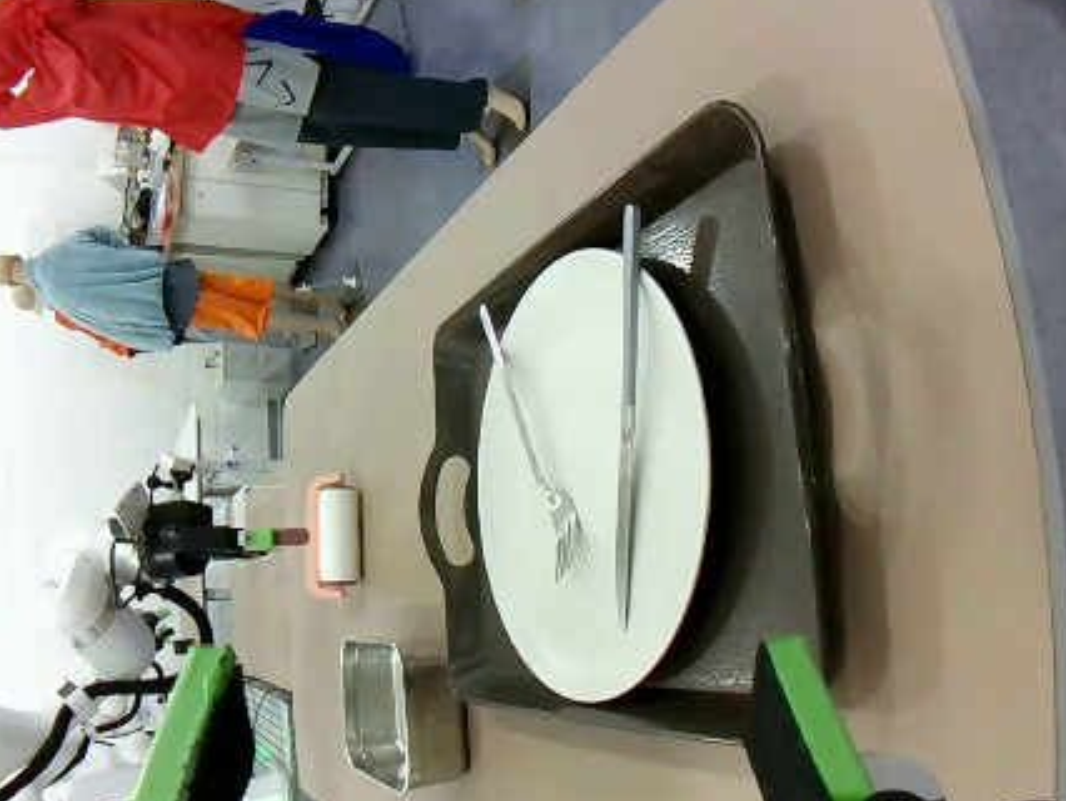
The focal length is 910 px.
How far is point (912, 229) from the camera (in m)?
0.33
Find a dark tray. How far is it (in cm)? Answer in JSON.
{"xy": [719, 226], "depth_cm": 44.1}
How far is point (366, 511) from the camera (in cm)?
96.1
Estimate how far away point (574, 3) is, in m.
2.24
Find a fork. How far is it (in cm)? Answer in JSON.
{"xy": [561, 514], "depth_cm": 54.7}
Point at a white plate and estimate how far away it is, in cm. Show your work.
Location: (561, 334)
Edges: (594, 251), (594, 702)
Size in the image = 702 − 251 = 451 px
Real size ≈ 25.4 cm
Distance from the camera = focal length × real size ÷ size in the image = 910 × 25.4 ÷ 451 = 51.3 cm
